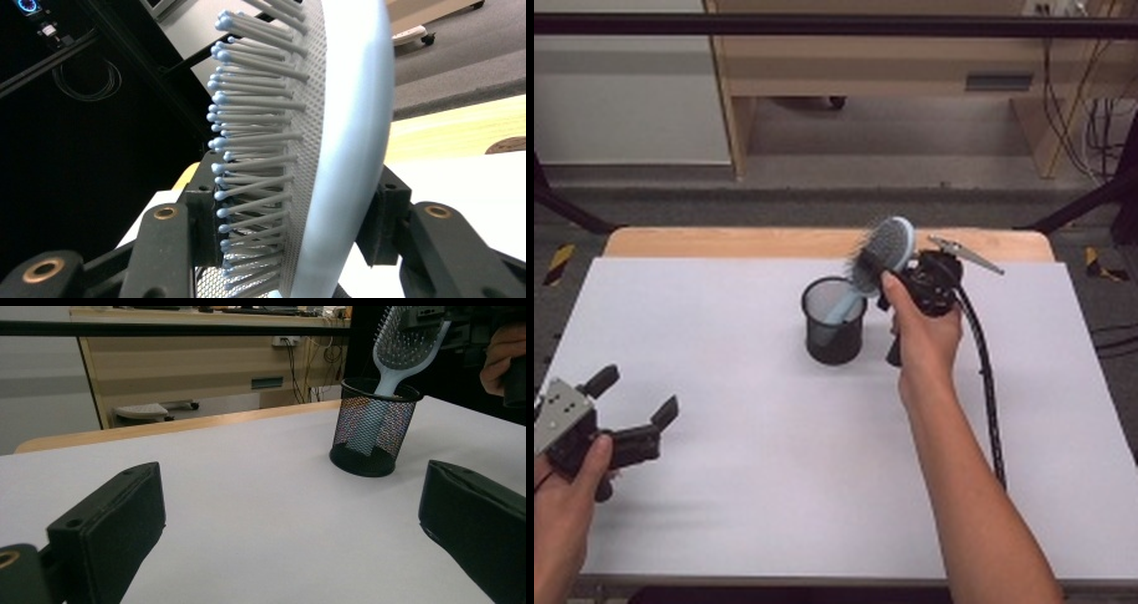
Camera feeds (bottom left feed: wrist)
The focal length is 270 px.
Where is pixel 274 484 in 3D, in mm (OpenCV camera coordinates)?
(12, 32, 298)

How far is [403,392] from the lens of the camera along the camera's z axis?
0.32 m

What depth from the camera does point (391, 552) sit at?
0.22m

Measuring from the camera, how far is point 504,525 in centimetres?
6.3

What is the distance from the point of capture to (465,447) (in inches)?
16.08

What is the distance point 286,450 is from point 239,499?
122mm

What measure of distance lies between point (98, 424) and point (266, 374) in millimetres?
908

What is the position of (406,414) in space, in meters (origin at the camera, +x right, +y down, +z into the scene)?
(0.155, -0.044, 0.290)

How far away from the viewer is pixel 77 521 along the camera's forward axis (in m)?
0.06

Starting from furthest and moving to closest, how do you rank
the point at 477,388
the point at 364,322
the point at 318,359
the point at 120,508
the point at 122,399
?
1. the point at 318,359
2. the point at 364,322
3. the point at 122,399
4. the point at 477,388
5. the point at 120,508

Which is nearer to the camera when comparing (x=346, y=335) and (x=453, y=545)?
(x=453, y=545)

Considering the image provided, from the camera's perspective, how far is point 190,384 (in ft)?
4.61

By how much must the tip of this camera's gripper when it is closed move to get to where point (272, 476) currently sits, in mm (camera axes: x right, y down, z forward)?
(1, 17, 198)

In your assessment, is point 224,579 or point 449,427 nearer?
point 224,579

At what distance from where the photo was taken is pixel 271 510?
25.9 centimetres

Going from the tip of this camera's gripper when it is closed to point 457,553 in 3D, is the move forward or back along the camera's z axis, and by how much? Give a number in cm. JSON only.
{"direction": "back", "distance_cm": 3.7}

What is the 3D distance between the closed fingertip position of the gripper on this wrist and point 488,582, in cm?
7.0

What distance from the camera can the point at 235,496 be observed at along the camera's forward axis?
0.28 meters

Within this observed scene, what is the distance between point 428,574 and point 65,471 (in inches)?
14.39

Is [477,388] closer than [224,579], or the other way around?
[224,579]

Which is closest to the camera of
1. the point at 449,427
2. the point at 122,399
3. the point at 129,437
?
the point at 129,437

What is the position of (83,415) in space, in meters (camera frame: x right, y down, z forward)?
(-0.807, -0.176, 1.201)

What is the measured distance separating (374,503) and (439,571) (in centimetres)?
8.3

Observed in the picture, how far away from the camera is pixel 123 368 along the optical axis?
4.001ft

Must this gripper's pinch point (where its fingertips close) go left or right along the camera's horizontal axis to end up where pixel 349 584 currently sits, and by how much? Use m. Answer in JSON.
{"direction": "right", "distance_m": 0.052}

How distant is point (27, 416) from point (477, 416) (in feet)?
4.95

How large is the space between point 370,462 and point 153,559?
0.25 metres
